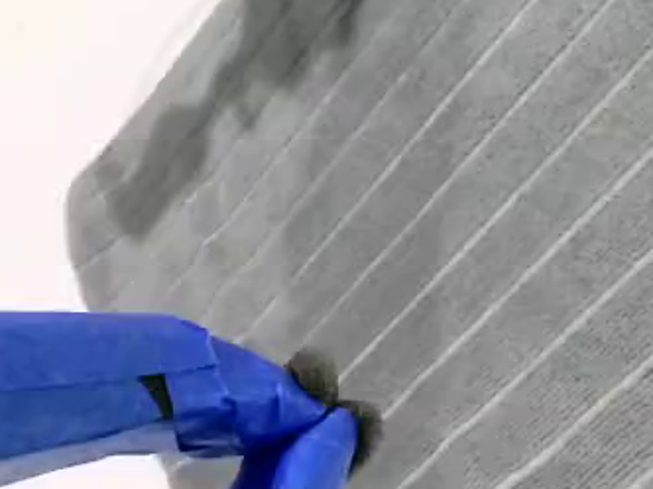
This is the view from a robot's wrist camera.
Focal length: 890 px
I need to know if the spot at pixel (498, 185) is closer than 40 cm to the camera. Reply YES or NO. YES
Given the spot at pixel (201, 205) and the spot at pixel (480, 266), return the one closer to the camera. the spot at pixel (480, 266)
How far does the spot at pixel (34, 193) lie from the point of view of this shot? 46.5 cm
Distance of the spot at pixel (457, 207) from camera < 20 cm? Reply YES or NO. NO
Has the spot at pixel (447, 380) got more than 70 cm of space between it and the camera? Reply YES or NO. NO
i need the depth for the spot at pixel (528, 195) 28.4 cm
